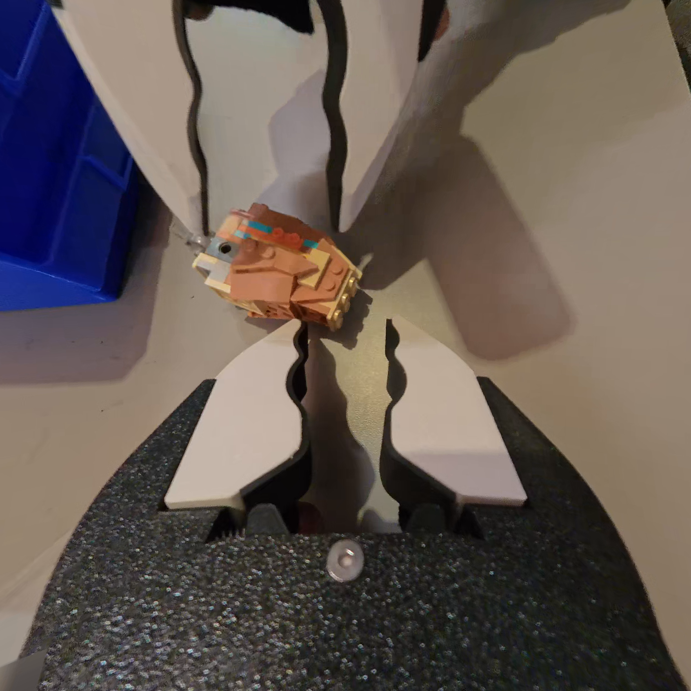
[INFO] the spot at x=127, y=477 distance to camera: 67 mm
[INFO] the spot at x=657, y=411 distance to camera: 121 mm
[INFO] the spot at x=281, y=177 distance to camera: 191 mm
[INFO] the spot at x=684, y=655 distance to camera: 102 mm
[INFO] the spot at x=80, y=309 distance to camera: 196 mm
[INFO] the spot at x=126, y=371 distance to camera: 177 mm
